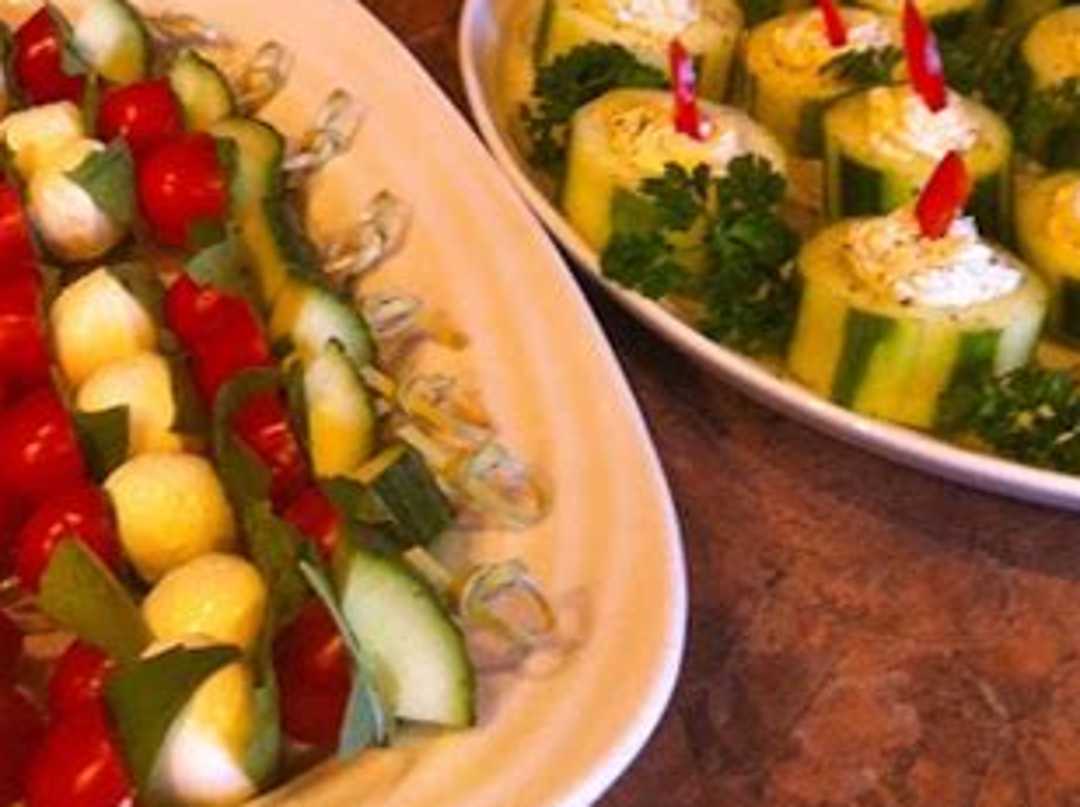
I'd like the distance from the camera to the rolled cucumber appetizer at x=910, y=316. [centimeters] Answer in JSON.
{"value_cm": 62.4}
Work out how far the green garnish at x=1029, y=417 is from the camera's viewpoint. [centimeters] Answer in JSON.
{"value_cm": 62.2}
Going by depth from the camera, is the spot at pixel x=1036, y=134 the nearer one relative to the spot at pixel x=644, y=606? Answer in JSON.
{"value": false}
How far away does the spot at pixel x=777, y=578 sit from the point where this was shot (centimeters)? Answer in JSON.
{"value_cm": 61.0}
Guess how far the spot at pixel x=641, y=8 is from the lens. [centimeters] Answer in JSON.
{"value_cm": 71.8}
